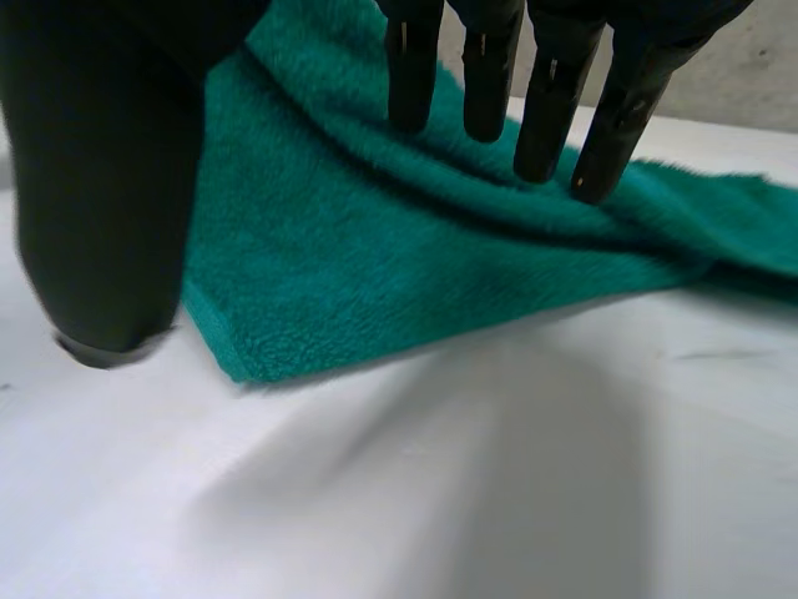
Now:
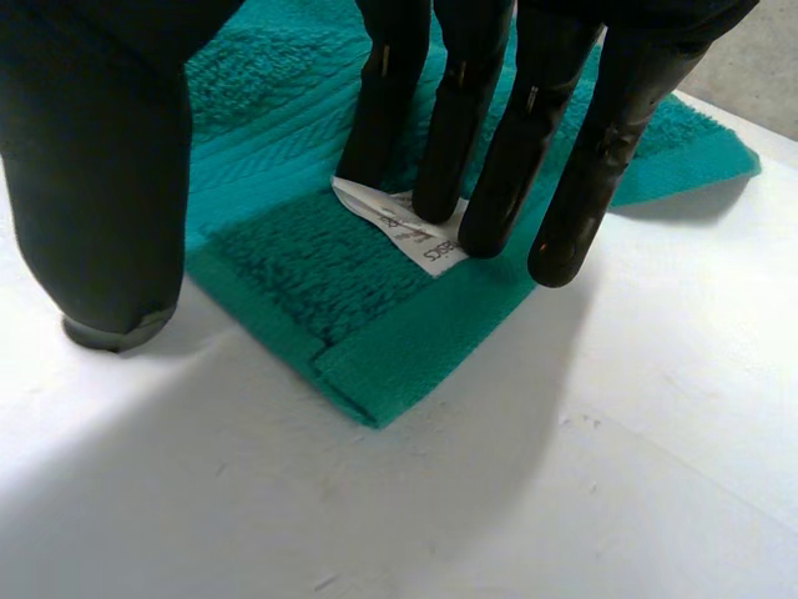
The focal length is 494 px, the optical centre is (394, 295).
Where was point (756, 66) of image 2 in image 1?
out of view
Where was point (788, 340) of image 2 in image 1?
out of view
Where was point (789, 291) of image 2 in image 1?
out of view
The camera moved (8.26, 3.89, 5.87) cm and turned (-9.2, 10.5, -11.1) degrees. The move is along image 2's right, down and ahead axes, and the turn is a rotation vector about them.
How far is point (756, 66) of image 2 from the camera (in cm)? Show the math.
Same point in image 1: out of view, so can't triangulate
Estimated depth ≈ 48.7 cm
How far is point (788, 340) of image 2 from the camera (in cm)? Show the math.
Same point in image 1: out of view, so can't triangulate
Estimated depth ≈ 16.9 cm
